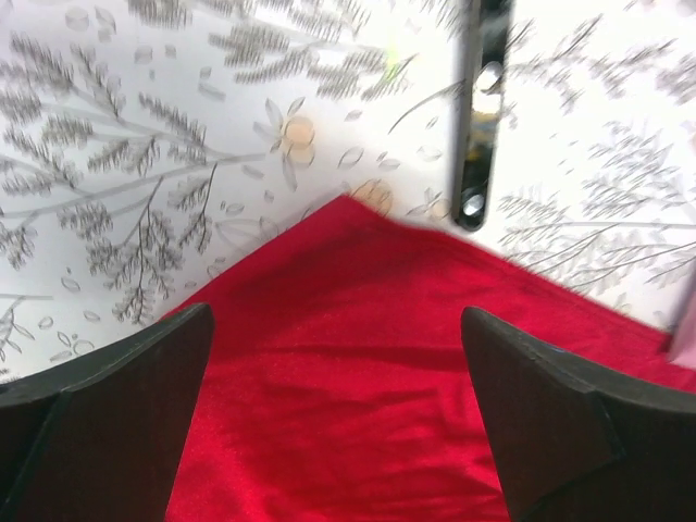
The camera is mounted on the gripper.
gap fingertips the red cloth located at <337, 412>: 7.7 cm
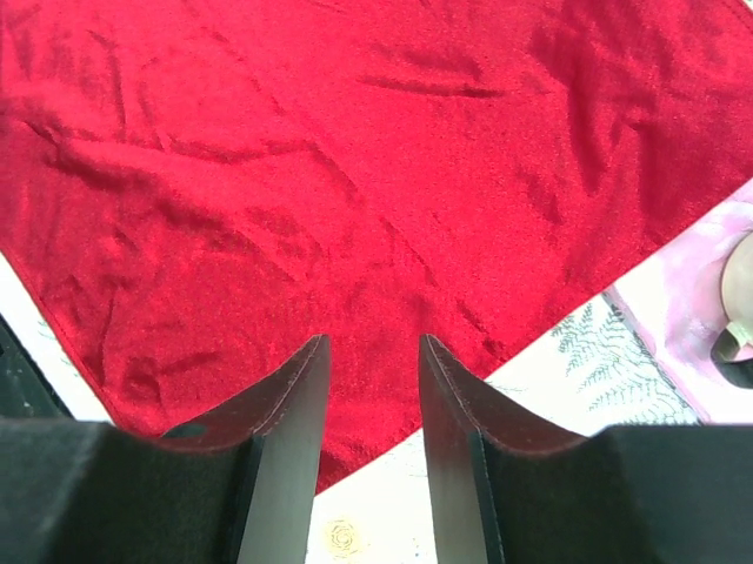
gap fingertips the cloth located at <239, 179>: 21.1 cm
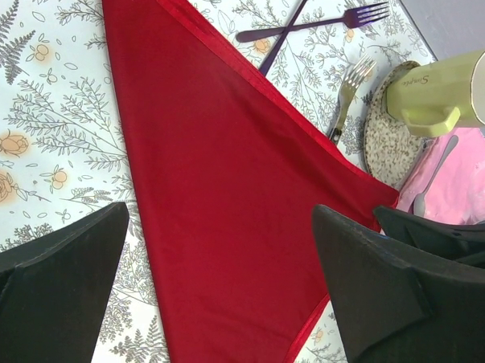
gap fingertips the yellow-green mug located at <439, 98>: 33.2 cm
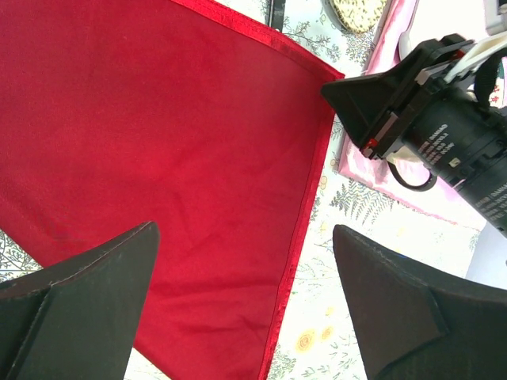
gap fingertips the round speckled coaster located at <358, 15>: 30.1 cm
